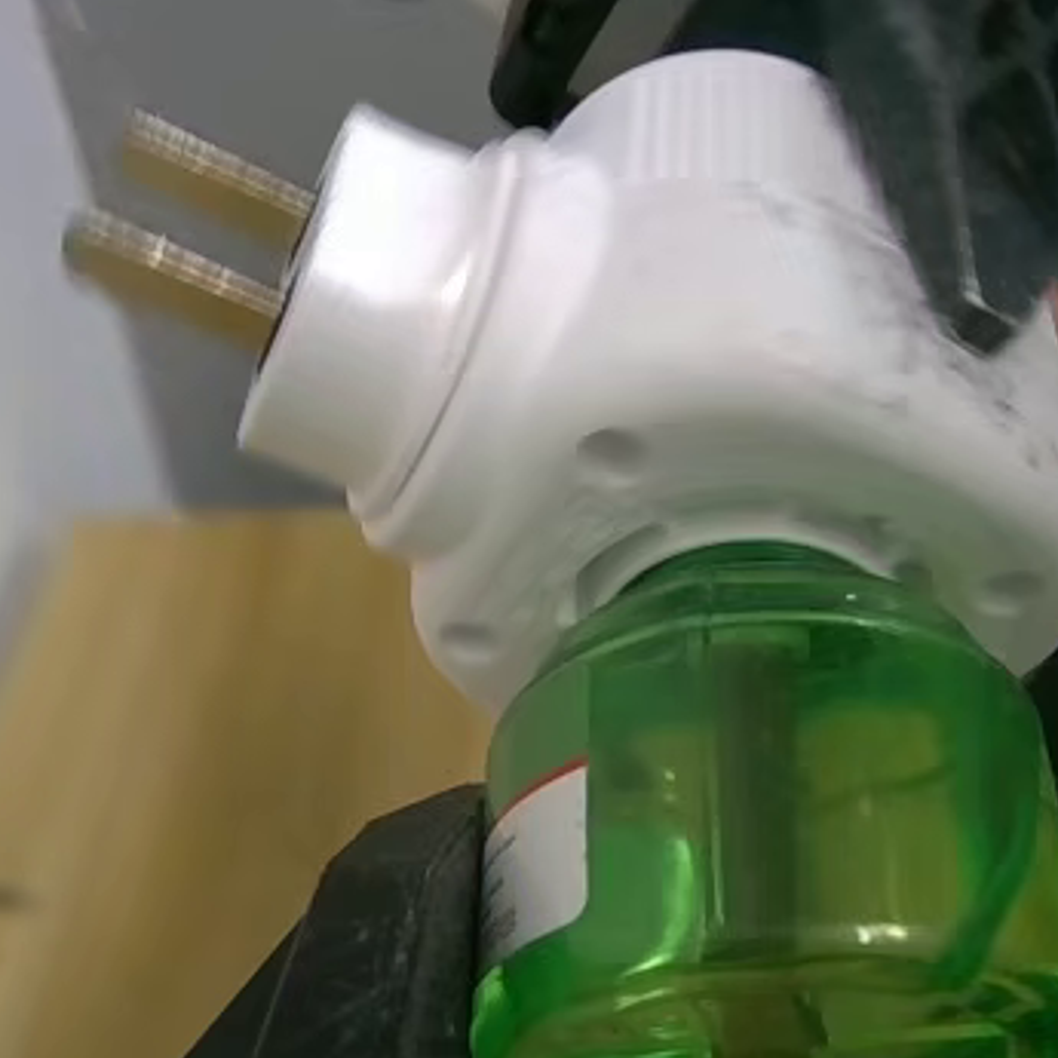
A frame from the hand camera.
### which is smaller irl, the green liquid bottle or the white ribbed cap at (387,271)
the white ribbed cap

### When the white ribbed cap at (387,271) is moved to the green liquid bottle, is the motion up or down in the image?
down

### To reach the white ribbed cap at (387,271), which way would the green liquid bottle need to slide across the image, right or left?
left

